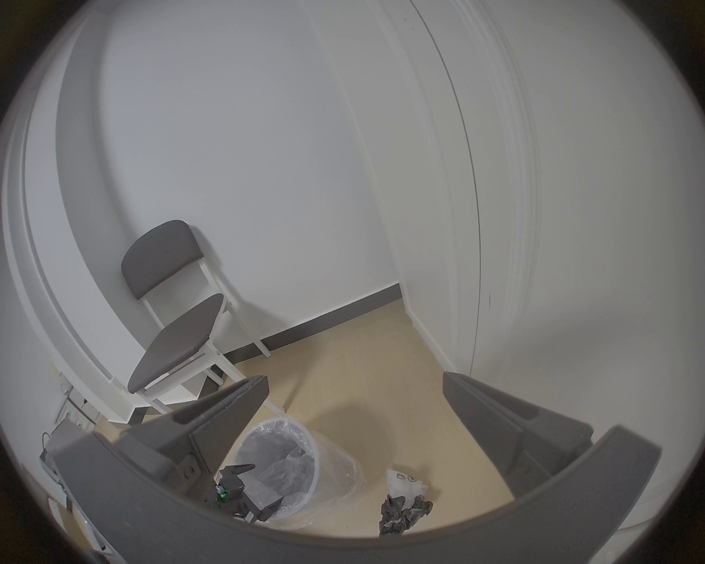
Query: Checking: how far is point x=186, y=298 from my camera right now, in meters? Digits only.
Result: 0.727
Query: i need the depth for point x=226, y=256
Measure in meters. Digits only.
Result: 0.711
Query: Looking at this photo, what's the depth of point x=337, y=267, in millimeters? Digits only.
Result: 842
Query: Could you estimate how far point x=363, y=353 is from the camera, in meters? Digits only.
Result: 0.769
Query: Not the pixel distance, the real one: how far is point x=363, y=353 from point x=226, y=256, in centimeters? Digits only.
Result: 71.1
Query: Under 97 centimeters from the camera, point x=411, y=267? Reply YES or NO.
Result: YES.
